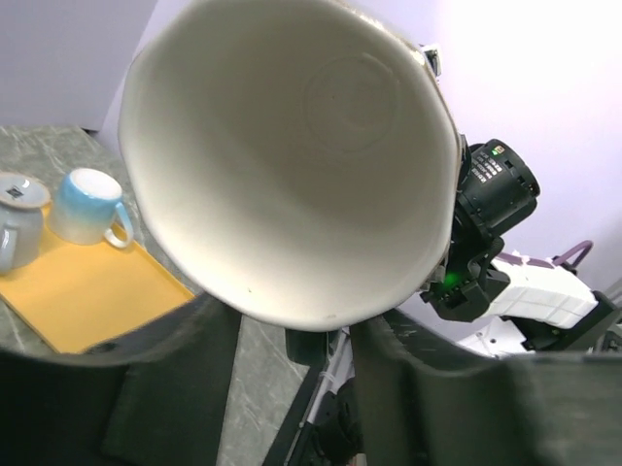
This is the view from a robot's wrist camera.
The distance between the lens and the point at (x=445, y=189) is 7cm.
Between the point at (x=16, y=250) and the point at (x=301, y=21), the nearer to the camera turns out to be the point at (x=301, y=21).
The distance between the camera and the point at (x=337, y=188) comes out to 11cm.
